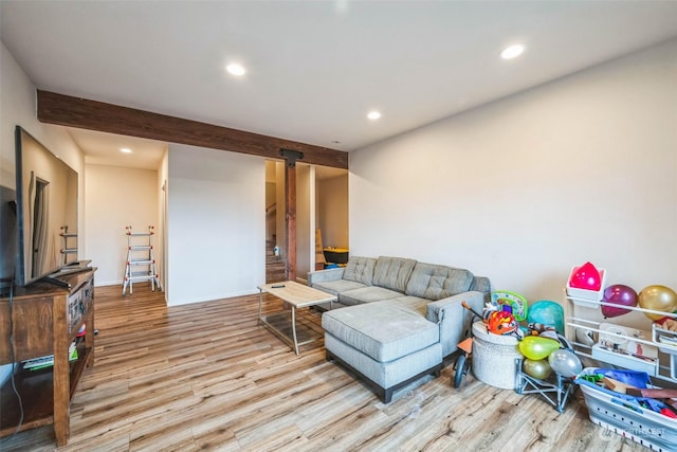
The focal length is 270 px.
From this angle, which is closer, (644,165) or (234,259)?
(644,165)

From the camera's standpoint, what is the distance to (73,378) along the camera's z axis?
1997mm

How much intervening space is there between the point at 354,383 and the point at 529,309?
5.55 feet

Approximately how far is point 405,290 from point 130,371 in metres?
3.00

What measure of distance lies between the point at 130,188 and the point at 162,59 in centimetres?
506

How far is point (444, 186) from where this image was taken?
3510 millimetres

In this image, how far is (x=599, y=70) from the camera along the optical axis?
2336 millimetres

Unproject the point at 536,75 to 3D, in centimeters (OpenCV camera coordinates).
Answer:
(182, -138, 249)

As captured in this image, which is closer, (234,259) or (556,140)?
(556,140)

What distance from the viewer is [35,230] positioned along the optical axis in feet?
5.75

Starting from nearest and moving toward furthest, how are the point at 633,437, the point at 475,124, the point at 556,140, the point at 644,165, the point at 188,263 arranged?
the point at 633,437 < the point at 644,165 < the point at 556,140 < the point at 475,124 < the point at 188,263

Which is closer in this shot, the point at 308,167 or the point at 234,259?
the point at 234,259

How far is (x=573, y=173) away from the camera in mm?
2482

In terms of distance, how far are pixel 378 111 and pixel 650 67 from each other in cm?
228

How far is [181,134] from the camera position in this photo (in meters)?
3.46

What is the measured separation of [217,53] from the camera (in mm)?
2146

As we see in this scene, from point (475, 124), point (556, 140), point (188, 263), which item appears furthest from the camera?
point (188, 263)

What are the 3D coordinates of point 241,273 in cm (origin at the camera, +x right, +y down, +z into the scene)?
(-181, 89, 508)

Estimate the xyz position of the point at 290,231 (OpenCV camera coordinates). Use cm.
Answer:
(-80, 9, 453)

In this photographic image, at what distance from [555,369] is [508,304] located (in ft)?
2.16

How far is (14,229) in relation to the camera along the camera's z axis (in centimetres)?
203

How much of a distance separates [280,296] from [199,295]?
2348 millimetres

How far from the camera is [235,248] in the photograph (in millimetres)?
5020
